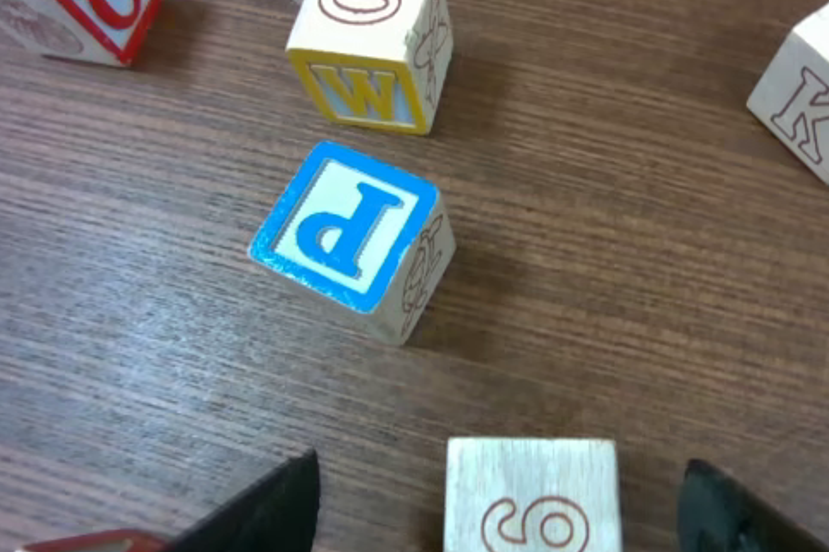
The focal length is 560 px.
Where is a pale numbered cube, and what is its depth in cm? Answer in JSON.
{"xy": [532, 525], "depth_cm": 9.6}
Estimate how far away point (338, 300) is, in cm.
10.9
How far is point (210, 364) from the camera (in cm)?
13.6
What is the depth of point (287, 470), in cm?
8.4
